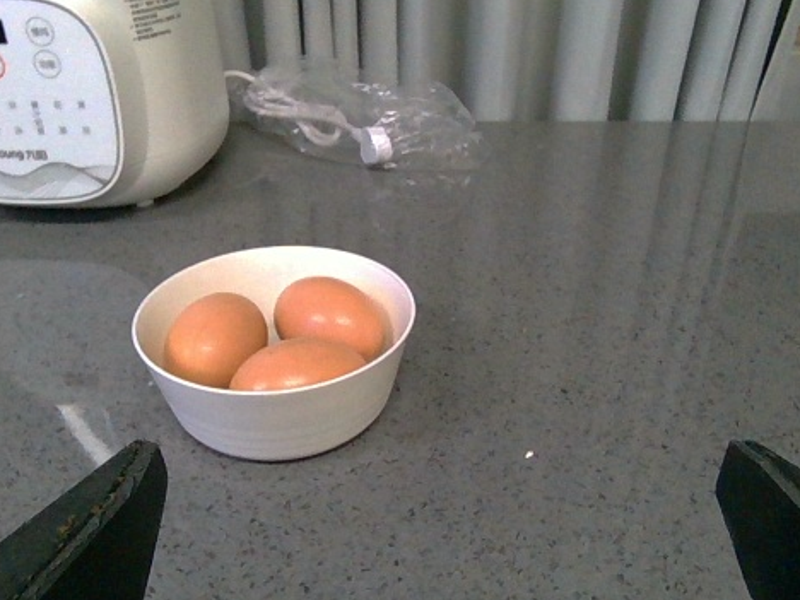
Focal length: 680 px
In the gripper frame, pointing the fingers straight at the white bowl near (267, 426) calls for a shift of 5 cm to the left and 9 cm down.
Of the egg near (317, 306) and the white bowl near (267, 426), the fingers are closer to the white bowl.
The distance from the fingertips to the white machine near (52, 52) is 40 cm.
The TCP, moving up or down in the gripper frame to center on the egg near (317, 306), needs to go 8 cm down.
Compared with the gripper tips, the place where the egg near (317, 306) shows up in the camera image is higher.
